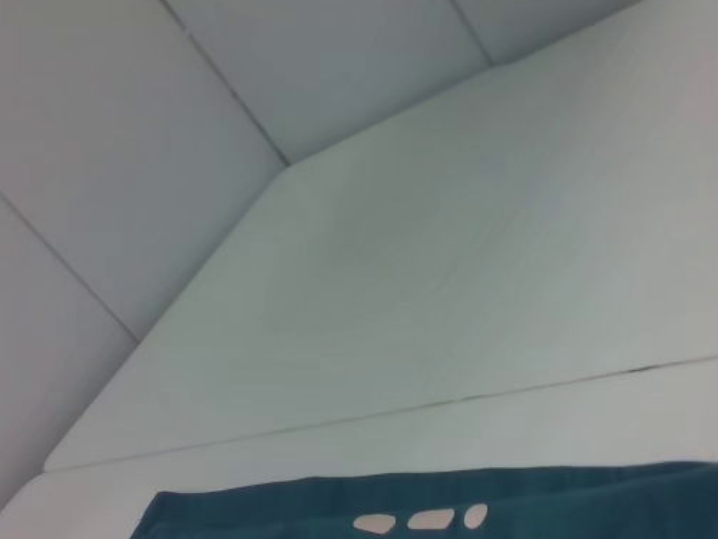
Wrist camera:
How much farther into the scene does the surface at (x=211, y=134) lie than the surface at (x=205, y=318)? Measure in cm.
25.3 centimeters
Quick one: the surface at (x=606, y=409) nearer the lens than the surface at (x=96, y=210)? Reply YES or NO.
YES
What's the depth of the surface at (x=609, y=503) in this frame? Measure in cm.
40.5 centimeters
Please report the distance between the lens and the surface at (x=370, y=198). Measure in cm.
97.4 centimeters
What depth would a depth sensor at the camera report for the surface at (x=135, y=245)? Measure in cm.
113.4 centimeters
